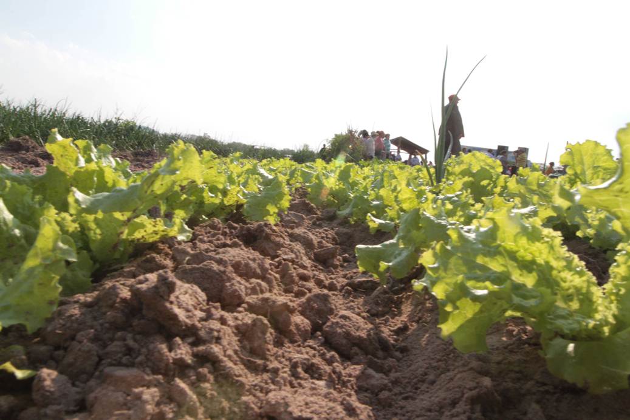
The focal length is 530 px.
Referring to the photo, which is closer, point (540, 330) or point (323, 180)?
point (540, 330)

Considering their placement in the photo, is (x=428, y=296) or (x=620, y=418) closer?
(x=620, y=418)

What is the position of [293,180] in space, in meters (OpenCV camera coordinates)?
(-0.30, -0.41, 7.43)

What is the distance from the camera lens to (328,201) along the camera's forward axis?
6016 millimetres

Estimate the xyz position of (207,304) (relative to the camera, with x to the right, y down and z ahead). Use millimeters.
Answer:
(-415, 366, 2066)

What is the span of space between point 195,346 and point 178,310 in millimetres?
132

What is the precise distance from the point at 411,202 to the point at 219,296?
192 centimetres

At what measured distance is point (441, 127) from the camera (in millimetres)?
6090

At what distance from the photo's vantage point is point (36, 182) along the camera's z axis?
103 inches

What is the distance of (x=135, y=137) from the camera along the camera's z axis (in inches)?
631

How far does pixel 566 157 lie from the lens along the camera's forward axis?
393cm

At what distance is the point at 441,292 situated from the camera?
1.79 meters

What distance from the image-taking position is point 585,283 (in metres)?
1.68

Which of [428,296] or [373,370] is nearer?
[373,370]

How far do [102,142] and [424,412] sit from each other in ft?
42.9

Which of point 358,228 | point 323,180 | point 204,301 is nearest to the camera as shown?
point 204,301

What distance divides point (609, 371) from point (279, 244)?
2.01 meters

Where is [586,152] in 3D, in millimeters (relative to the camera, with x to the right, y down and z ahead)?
(1958, -416, 3857)

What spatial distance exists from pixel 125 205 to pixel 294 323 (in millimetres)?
863

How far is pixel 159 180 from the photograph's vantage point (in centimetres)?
243

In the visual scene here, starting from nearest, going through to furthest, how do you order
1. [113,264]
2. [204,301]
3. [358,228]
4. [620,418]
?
1. [620,418]
2. [204,301]
3. [113,264]
4. [358,228]

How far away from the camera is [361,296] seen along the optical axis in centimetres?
303

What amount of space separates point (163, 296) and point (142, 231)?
76cm
